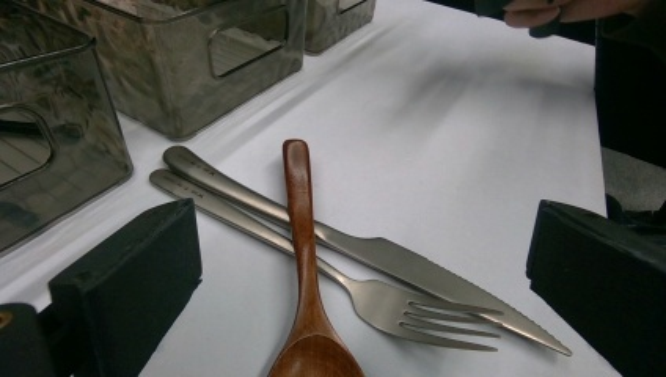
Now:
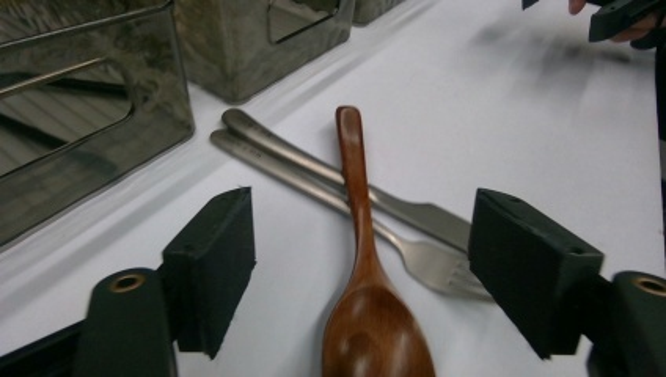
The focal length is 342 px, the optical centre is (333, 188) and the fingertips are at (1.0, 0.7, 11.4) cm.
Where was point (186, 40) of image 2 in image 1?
[122, 76]
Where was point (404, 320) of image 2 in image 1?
[349, 372]
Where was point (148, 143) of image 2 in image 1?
[78, 188]
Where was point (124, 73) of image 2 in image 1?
[41, 116]
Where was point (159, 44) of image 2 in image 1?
[84, 84]
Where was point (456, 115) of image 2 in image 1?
[409, 143]
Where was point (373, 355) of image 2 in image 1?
out of view
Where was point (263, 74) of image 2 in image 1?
[208, 108]
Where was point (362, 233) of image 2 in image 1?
[305, 276]
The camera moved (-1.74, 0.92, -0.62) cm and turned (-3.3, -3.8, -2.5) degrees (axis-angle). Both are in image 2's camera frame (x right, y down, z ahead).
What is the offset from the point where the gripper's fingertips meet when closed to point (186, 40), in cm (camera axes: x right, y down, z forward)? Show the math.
In image 1: (122, 76)
Lens distortion: small
Without the rotation = (122, 76) rotated by (3.3, 3.8, 2.5) degrees = (153, 50)
Shift in x = 153 − 186 = -33 px
Pixels from centre = 153 − 333 = -180 px
Depth = (focal length × move right − pixels from centre × move ahead) ÷ shift = (342 × (-1.74) − (-180) × (-0.62)) ÷ (-33) = (-595.08 − 111.6) ÷ (-33) = -706.68 ÷ (-33) = 21.4 cm
Right of the camera ≈ -9.3 cm
Down from the camera ≈ -9.4 cm
Offset = (right, down, depth) − fingertips = (-9.3, -9.4, 21.4) − (1.0, 0.7, 11.4) = (-10.3, -10.1, 10.0) cm
Between the fingers? no
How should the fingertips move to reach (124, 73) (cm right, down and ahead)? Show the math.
In image 1: (41, 116)
Lens distortion: small
Without the rotation = (41, 116) rotated by (3.3, 3.8, 2.5) degrees = (78, 88)
Shift in x = 78 − 124 = -46 px
Pixels from centre = 78 − 333 = -255 px
Depth = (focal length × move right − pixels from centre × move ahead) ÷ shift = (342 × (-1.74) − (-255) × (-0.62)) ÷ (-46) = (-595.08 − 158.1) ÷ (-46) = -753.18 ÷ (-46) = 16.4 cm
Right of the camera = (x − centre x) × depth ÷ focal length = (124 − 333) × 16.4 ÷ 342 = -10.0 cm
Down from the camera = (y − centre y) × depth ÷ focal length = (73 − 188) × 16.4 ÷ 342 = -5.5 cm
Offset = (right, down, depth) − fingertips = (-10.0, -5.5, 16.4) − (1.0, 0.7, 11.4) = (-11.0, -6.2, 5.0) cm
Between the fingers? no
